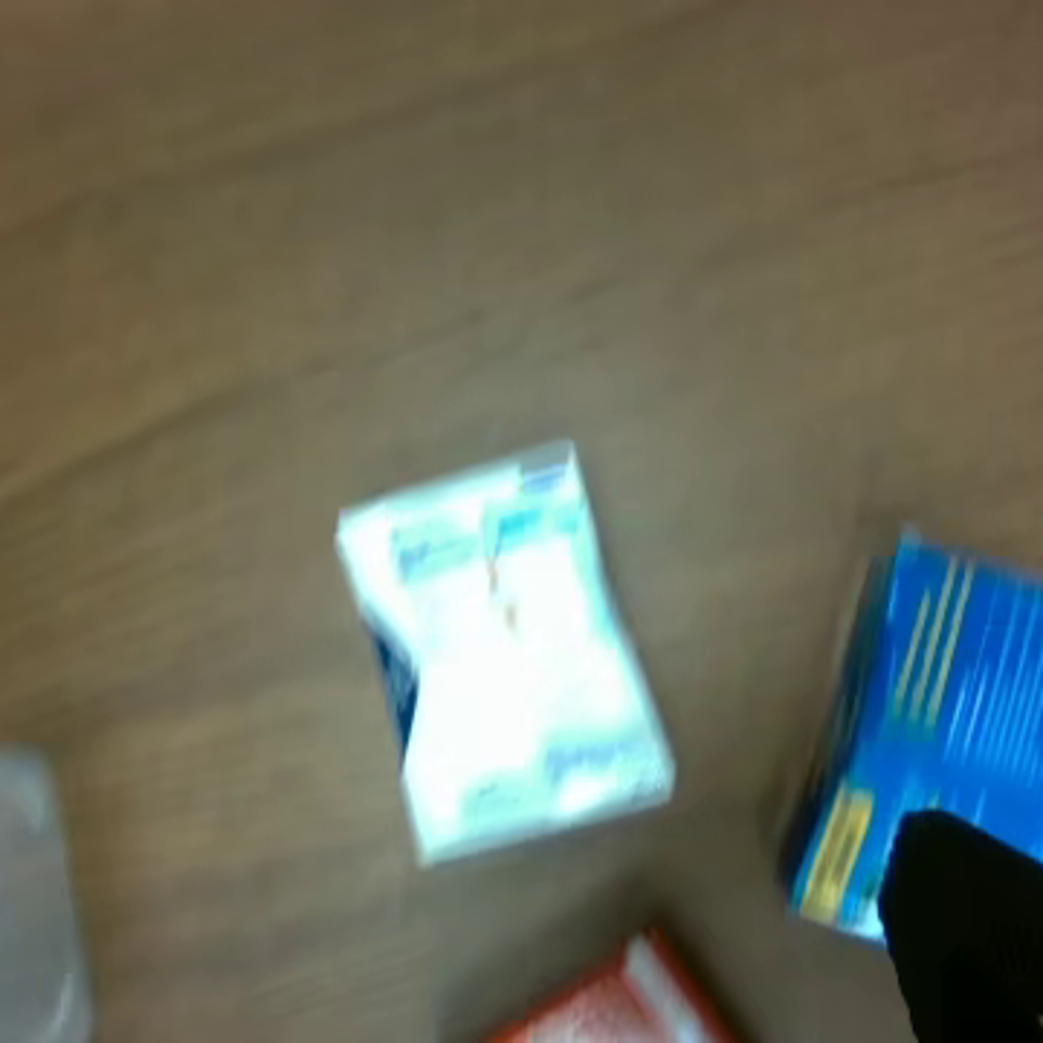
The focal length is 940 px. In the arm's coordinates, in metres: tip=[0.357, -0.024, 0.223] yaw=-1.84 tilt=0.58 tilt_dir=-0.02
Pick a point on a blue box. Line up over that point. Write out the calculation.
Blue box: pixel (1006, 679)
Spot straight below the gripper: (529, 717)
Error right in the image: about 0.138 m
Error up in the image: about 0.013 m
Image right, in the arm's axes = (cos(yaw), sin(yaw)) = (cos(-1.84), sin(-1.84)) = (-0.266, -0.964)
Image up, in the arm's axes = (-sin(yaw), cos(yaw)) = (0.964, -0.266)
Move = error right * image right + error up * image up = 0.138 * (-0.266, -0.964) + 0.013 * (0.964, -0.266) = (-0.024, -0.136) m
Target = tip + move = (0.357, -0.024) + (-0.024, -0.136) = (0.333, -0.160) m
Distance to move = sqrt((-0.024)^2 + (-0.136)^2) = 0.138 m
Lined up already (within 0.02 m)? 0.138 >= 0.02, so no
